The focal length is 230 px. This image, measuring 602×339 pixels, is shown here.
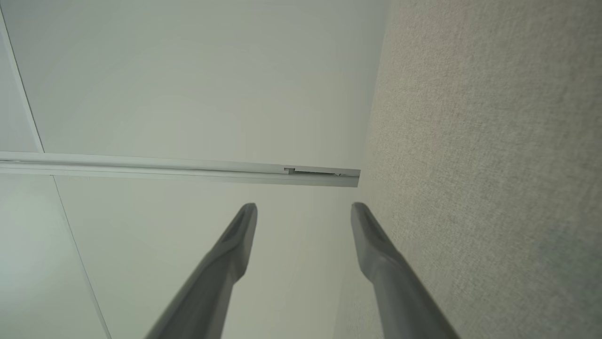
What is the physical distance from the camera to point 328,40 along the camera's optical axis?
62.5cm

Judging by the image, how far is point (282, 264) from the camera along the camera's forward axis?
0.881m

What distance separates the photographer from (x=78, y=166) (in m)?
0.696

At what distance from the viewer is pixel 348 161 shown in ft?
2.477

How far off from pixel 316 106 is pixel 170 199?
0.558 metres

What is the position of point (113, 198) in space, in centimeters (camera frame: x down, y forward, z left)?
(3.5, 74.8, 61.2)

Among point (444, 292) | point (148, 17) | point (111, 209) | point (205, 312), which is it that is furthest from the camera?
point (111, 209)

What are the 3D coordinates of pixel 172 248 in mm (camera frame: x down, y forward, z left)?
(218, 830, 460)

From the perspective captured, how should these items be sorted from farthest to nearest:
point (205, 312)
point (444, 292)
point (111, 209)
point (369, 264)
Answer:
1. point (111, 209)
2. point (444, 292)
3. point (369, 264)
4. point (205, 312)

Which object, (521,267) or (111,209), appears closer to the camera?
(521,267)

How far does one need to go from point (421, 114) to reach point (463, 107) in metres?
0.059

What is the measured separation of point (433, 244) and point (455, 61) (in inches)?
5.86

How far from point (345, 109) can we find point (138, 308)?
1.090 m

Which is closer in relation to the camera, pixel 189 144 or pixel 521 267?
pixel 521 267

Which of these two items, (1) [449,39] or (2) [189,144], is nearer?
(1) [449,39]

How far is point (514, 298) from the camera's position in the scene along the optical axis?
0.125m

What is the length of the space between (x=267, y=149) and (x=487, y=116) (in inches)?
24.49

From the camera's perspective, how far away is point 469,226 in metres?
0.157

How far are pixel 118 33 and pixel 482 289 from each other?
87.2 cm

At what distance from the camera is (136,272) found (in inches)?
33.78

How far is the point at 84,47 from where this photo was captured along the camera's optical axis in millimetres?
586

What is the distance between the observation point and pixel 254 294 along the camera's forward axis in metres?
0.922

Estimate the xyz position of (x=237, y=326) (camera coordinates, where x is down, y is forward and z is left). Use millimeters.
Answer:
(587, 979, 268)
